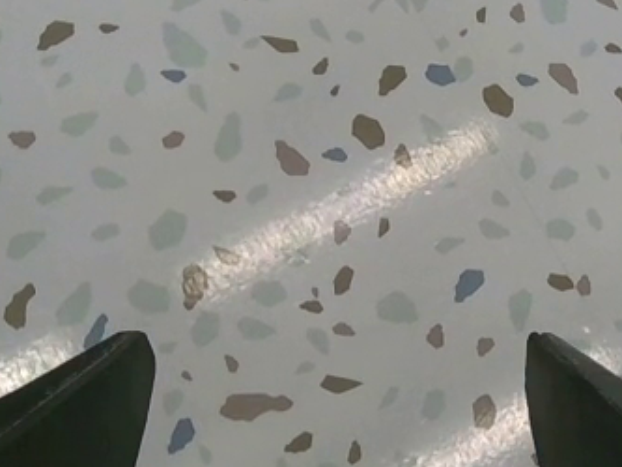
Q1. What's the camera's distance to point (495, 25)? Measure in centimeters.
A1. Approx. 37.5 centimeters.

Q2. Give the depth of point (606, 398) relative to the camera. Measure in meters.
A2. Approx. 0.101 meters.

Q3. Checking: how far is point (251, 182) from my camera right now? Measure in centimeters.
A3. Approx. 34.5 centimeters.

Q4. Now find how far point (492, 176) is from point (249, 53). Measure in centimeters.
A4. Approx. 13.4 centimeters.

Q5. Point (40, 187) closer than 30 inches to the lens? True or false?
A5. True.

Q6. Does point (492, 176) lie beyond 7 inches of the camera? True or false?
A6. True.

